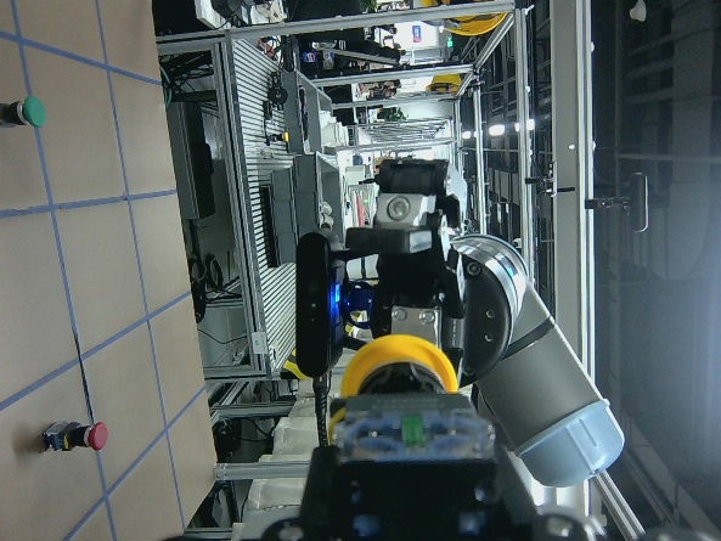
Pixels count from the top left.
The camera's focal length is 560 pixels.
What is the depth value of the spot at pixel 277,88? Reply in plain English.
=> The spot at pixel 277,88 lies at roughly 216.1 cm from the camera.
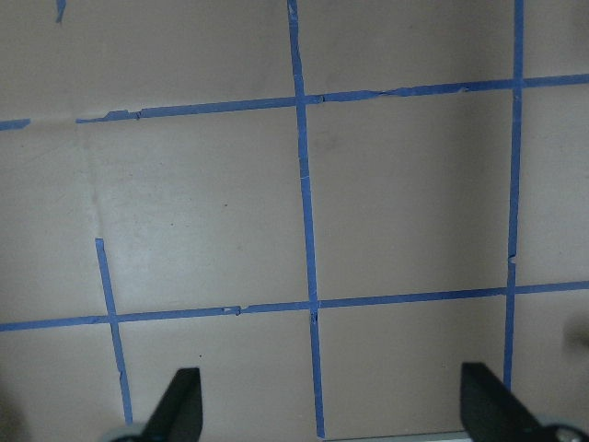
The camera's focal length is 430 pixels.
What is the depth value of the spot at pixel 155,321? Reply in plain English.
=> The spot at pixel 155,321 lies at roughly 52.7 cm from the camera.
